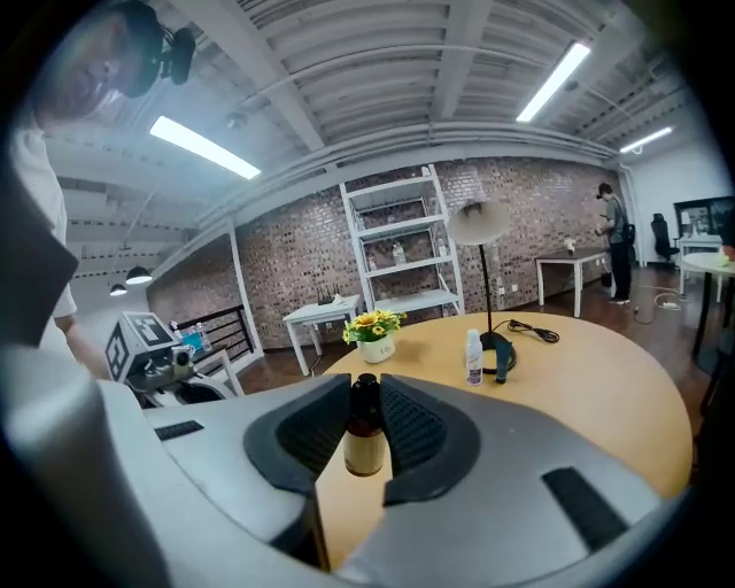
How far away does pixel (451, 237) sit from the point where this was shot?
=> 0.38 m.
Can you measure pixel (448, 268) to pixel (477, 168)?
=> 1.62 m.
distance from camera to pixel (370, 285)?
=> 2.40 m.
